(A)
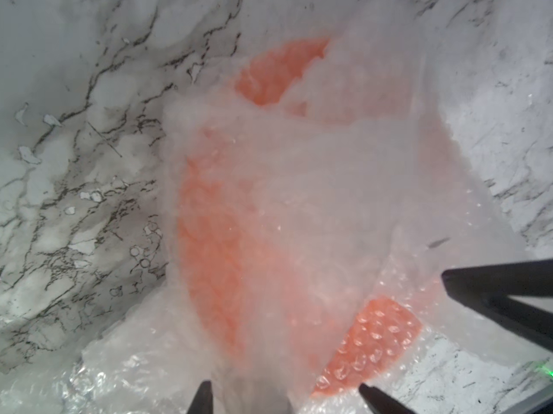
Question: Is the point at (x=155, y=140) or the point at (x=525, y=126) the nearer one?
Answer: point at (x=155, y=140)

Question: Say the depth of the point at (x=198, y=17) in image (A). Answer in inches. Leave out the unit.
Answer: 5.1

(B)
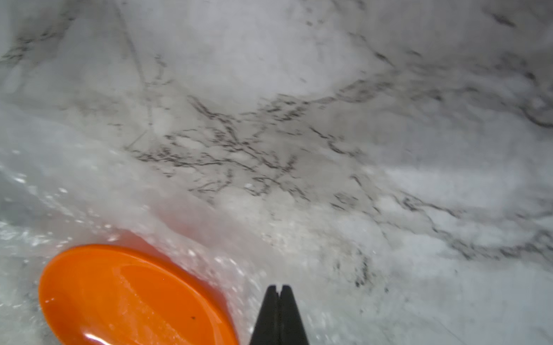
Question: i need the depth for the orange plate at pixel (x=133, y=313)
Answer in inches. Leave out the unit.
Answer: 8.0

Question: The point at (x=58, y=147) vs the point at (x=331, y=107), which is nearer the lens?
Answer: point at (x=331, y=107)

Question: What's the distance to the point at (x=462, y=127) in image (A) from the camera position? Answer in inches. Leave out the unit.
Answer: 7.3

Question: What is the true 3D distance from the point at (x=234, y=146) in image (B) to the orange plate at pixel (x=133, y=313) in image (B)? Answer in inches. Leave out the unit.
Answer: 6.5

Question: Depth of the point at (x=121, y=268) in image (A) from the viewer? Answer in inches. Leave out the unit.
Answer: 5.6

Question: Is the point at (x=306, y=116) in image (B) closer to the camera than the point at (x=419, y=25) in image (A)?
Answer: Yes

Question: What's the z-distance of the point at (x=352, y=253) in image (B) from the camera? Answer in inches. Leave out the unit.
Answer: 6.0

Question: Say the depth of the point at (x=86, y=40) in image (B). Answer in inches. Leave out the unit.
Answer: 6.3

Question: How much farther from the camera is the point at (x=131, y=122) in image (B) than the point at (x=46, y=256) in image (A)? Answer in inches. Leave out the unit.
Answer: 1.5

